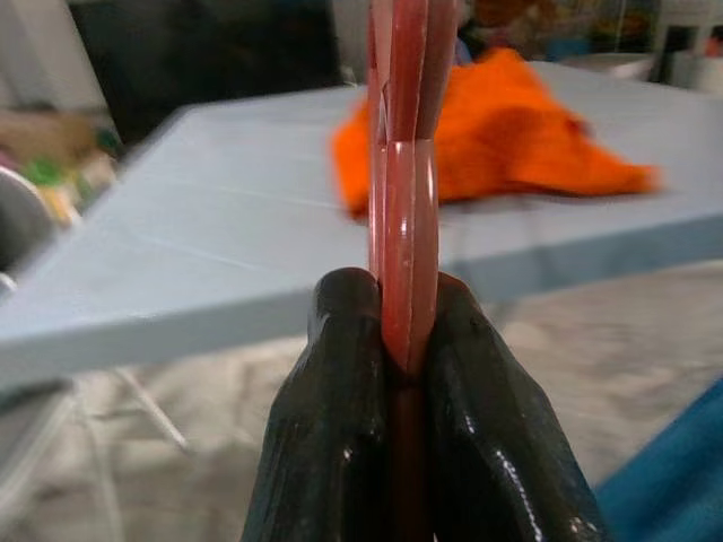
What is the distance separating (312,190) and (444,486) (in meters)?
0.41

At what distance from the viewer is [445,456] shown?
0.196 feet

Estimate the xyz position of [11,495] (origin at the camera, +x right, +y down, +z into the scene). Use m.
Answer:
(-0.473, 0.300, 0.610)

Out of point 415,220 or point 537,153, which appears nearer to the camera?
point 415,220

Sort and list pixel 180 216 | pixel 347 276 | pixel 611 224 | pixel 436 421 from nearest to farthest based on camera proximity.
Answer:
pixel 436 421 < pixel 347 276 < pixel 611 224 < pixel 180 216

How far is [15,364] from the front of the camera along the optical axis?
1.014ft

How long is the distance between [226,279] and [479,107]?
24.0 centimetres

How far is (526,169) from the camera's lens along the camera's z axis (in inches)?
14.66

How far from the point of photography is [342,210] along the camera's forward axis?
1.325 feet

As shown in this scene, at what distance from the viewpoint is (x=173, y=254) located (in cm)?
37.5

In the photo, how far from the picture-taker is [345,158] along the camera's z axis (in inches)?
15.99

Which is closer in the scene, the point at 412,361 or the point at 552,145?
the point at 412,361

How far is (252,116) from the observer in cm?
82.9

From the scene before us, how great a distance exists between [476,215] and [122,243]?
30.9 cm

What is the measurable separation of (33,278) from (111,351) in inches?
4.75

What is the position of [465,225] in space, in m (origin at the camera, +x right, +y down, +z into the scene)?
(0.078, -0.035, 0.358)

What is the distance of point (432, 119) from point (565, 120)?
0.36m

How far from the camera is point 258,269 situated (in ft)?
1.10

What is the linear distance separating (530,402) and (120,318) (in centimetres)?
30.9

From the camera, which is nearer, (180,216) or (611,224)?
(611,224)

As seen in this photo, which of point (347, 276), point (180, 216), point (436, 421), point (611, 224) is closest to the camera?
point (436, 421)

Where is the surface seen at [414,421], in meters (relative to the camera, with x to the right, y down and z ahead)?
(0.007, 0.023, 0.068)

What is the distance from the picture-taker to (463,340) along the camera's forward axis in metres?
0.07
